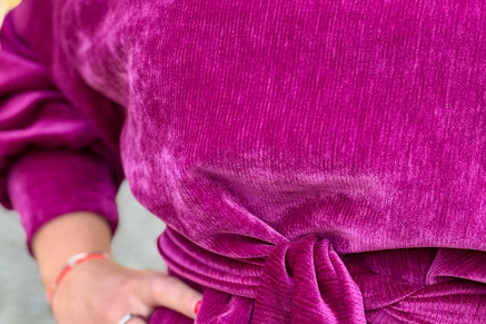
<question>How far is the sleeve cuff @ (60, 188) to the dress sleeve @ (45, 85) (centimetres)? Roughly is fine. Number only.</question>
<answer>9</answer>
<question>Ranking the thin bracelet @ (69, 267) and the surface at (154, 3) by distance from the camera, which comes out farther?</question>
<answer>thin bracelet @ (69, 267)</answer>
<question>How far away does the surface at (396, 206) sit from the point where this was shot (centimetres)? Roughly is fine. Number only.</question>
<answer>93</answer>
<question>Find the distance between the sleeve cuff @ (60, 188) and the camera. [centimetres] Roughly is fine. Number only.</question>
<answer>120</answer>
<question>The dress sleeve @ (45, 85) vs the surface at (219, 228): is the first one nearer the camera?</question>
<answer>No.</answer>
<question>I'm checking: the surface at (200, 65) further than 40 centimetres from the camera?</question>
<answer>Yes.</answer>
